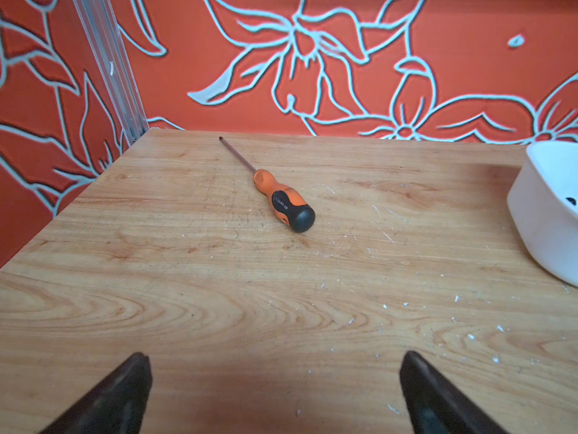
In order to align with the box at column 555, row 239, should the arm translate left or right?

right

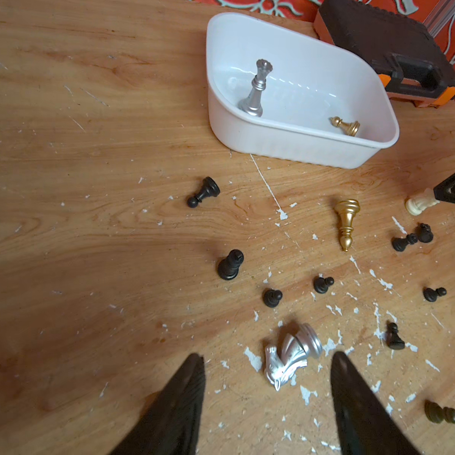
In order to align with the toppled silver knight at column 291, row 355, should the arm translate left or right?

right

